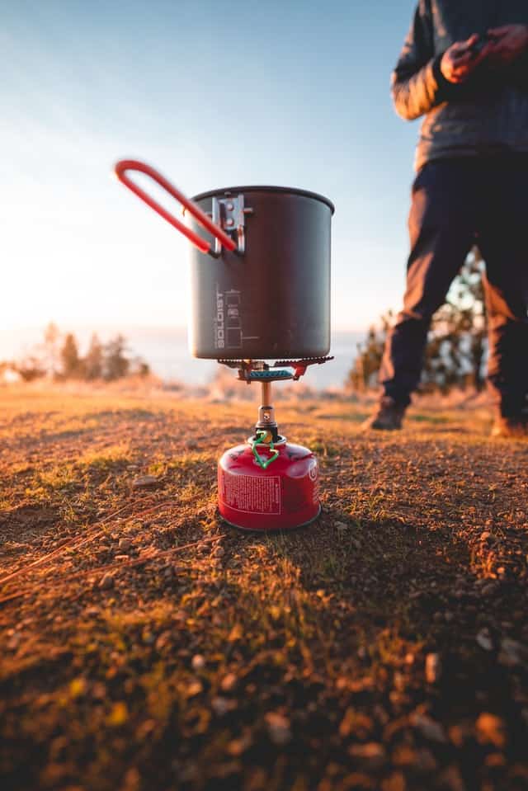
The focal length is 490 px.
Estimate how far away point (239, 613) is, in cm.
33.6
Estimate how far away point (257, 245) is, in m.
0.43
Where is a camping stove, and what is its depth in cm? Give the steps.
Position in the image: (256, 324)
Edge pixels: (240, 189), (283, 529)
Span in pixels = sqrt((283 - 240)**2 + (529 - 189)**2) = 343 px
True span ~ 30.7 cm
Distance = focal length * true span / span in pixels = 490 * 30.7 / 343 = 43.9 cm
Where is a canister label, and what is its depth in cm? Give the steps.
Position in the image: (251, 492)
Edge pixels: (219, 487), (280, 498)
Span in pixels = sqrt((280 - 219)**2 + (498 - 487)**2) = 62 px
True span ~ 5.5 cm
Distance = focal length * true span / span in pixels = 490 * 5.5 / 62 = 43.5 cm
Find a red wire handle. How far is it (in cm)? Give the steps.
Position in the image: (179, 197)
Edge pixels: (118, 162), (232, 250)
Span in pixels = sqrt((232 - 118)**2 + (250 - 162)**2) = 144 px
True span ~ 11.3 cm
Distance = focal length * true span / span in pixels = 490 * 11.3 / 144 = 38.5 cm
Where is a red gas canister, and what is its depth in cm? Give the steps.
Position in the image: (268, 486)
Edge pixels: (218, 485), (318, 487)
Span in pixels = sqrt((318 - 218)**2 + (487 - 485)**2) = 100 px
True span ~ 9.0 cm
Distance = focal length * true span / span in pixels = 490 * 9.0 / 100 = 44.1 cm
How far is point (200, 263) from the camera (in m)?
0.45
